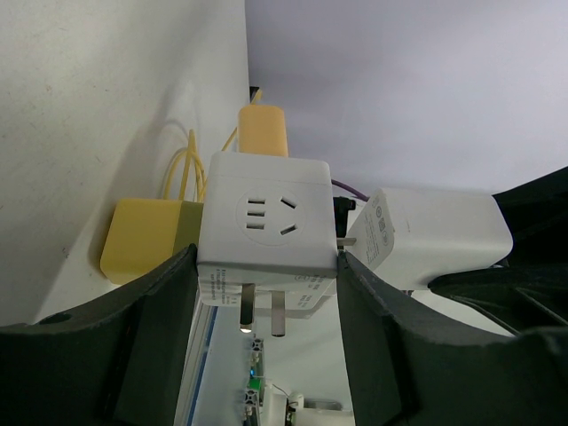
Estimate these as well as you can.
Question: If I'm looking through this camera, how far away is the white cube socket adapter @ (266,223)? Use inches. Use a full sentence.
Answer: Measured from the camera, the white cube socket adapter @ (266,223) is 5.8 in away.

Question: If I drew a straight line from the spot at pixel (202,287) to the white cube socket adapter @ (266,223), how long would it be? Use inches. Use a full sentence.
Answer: A straight line from the spot at pixel (202,287) to the white cube socket adapter @ (266,223) would be 1.6 in long.

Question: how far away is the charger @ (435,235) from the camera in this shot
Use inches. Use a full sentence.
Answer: The z-distance from the camera to the charger @ (435,235) is 5.6 in.

